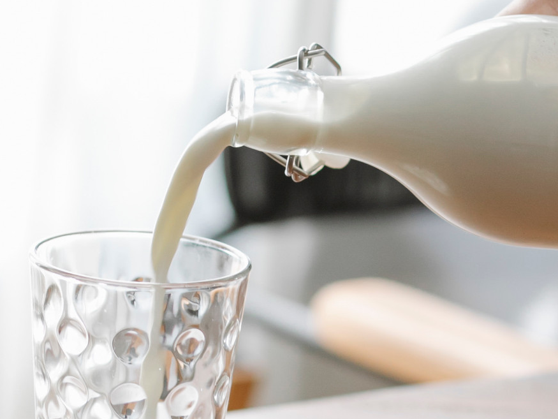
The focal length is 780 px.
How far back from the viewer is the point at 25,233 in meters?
1.61

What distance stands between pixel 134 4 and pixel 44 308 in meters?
1.39

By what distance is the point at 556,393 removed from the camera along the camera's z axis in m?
0.61

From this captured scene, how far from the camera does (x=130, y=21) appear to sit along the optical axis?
1.66 metres

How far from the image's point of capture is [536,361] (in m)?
1.63

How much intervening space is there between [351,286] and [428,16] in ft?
3.25

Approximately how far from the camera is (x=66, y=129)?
1616 mm

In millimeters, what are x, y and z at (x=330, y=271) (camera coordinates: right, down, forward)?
(165, 202, 2526)

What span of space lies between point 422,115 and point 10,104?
1262mm

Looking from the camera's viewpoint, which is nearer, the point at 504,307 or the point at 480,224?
the point at 480,224

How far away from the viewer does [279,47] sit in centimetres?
210

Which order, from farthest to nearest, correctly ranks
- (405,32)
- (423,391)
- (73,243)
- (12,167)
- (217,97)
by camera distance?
1. (405,32)
2. (217,97)
3. (12,167)
4. (423,391)
5. (73,243)

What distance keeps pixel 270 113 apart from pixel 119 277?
121 mm

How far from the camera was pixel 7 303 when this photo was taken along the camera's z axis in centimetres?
165

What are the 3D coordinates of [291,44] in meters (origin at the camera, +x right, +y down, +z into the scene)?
(0.04, -0.46, 2.15)

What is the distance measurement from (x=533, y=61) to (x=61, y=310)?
27 centimetres

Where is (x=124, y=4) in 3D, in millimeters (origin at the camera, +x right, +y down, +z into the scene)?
(-325, -431, 1628)

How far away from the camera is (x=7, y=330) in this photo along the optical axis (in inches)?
65.5

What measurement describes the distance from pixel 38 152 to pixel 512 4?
4.13 ft

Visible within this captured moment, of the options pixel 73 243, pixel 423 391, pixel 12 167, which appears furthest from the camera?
pixel 12 167

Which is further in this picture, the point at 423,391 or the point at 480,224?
the point at 423,391

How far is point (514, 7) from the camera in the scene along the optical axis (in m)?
0.51

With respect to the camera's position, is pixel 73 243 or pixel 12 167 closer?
pixel 73 243
